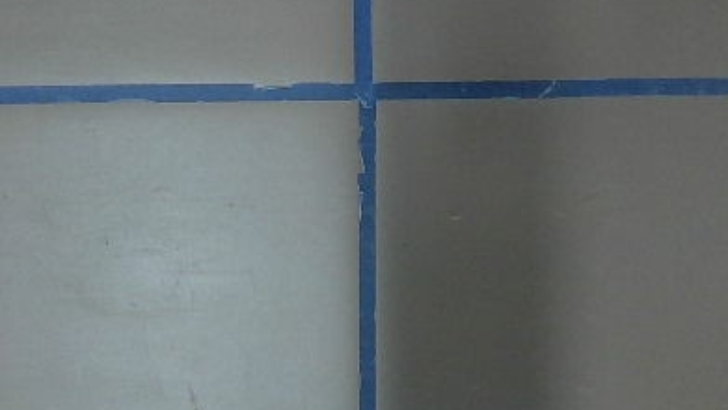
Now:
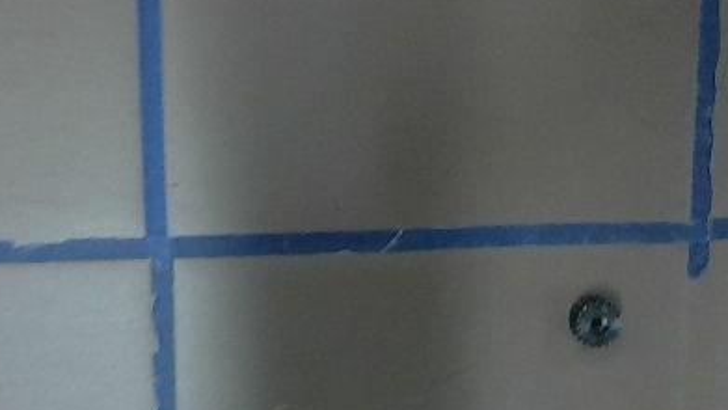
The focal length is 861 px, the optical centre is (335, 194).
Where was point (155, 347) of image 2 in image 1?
[361, 168]
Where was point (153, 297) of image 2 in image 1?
[361, 129]
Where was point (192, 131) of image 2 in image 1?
out of view
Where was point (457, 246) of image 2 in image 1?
[598, 94]
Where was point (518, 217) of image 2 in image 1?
[647, 71]
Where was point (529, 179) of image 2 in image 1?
[657, 42]
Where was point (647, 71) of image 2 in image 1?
out of view
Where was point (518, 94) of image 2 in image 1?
out of view
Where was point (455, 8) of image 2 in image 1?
out of view
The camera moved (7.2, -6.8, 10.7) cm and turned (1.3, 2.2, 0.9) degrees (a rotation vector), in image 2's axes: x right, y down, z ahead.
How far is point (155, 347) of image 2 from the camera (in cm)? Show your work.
Match in image 1: (361, 168)
Lens distortion: small
Corrected for the turn = (361, 168) rotated by (-1.3, -2.2, -0.9) degrees = (328, 187)
Parallax in x = 328 - 155 = 173 px
Pixels from centre = 328 - 335 = -7 px
Depth = (focal length * move right - pixels from centre * move ahead) / parallax = (861 * 7.2 - (-7) * 10.7) / 173 = (6199.2 - (-74.9)) / 173 = 6274.1 / 173 = 36.3 cm
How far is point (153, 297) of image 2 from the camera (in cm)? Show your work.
Match in image 1: (361, 129)
Lens distortion: small
Corrected for the turn = (361, 129) rotated by (-1.3, -2.2, -0.9) degrees = (327, 149)
Parallax in x = 327 - 153 = 174 px
Pixels from centre = 327 - 335 = -8 px
Depth = (focal length * move right - pixels from centre * move ahead) / parallax = (861 * 7.2 - (-8) * 10.7) / 174 = (6199.2 - (-85.6)) / 174 = 6284.8 / 174 = 36.1 cm
